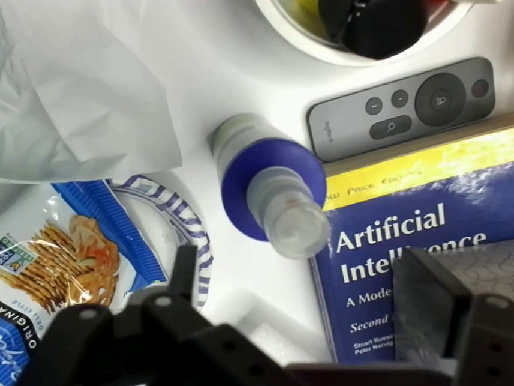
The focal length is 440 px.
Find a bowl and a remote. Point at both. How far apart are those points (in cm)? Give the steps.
Bowl: at (321, 50), depth ≈ 26.4 cm
Remote: at (401, 109), depth ≈ 32.8 cm
Gap in the image plane ≈ 7.7 cm
Depth gap = 32.8 - 26.4 = 6.4 cm
Total distance = √(gap in the image plane² + depth gap²) = √(7.7² + 6.4²) = 10.0 cm
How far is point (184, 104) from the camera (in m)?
0.324
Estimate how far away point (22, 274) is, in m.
0.277
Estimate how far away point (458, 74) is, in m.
0.324
